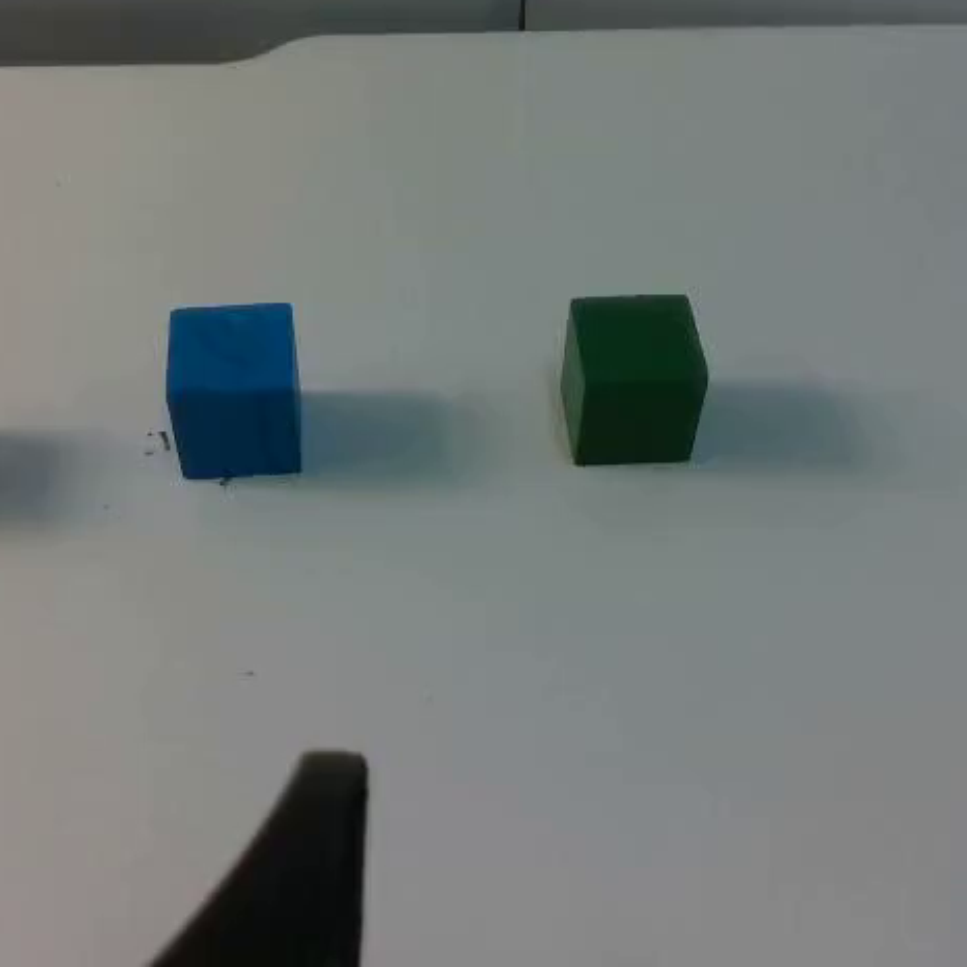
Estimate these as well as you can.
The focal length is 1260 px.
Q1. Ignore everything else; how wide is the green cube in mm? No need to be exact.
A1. 61 millimetres.

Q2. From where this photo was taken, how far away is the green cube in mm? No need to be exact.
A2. 488 millimetres.

